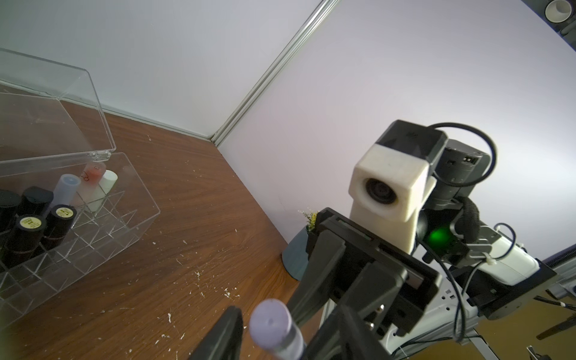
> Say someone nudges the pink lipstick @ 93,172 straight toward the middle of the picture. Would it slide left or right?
right
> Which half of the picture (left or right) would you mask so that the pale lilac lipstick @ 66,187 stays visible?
right
